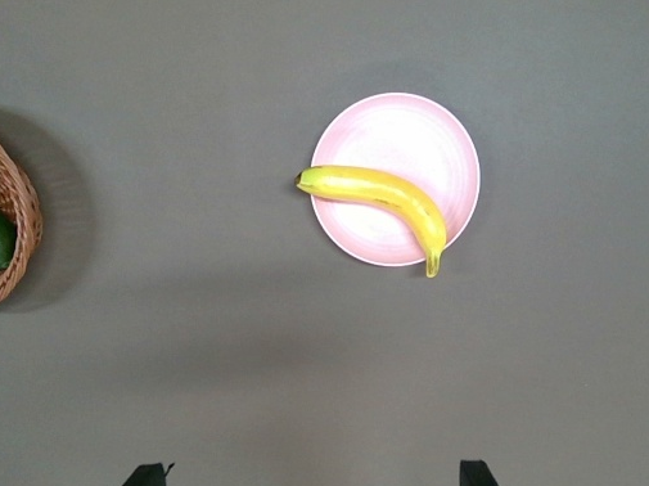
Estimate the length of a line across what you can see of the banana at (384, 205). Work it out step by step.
True size ≈ 16.0 cm
Edge pixels: (327, 166), (444, 246)
Size in pixels = √((444 − 327)² + (246 − 166)²) = 142 px
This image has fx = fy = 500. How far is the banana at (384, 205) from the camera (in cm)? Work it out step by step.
Depth = focal length × true size / size in pixels = 500 × 16.0 / 142 = 56.3 cm
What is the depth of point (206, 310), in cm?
63.6
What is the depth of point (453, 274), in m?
0.62
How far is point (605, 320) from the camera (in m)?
0.64
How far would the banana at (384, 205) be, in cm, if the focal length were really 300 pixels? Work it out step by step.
Depth = focal length × true size / size in pixels = 300 × 16.0 / 142 = 33.8 cm
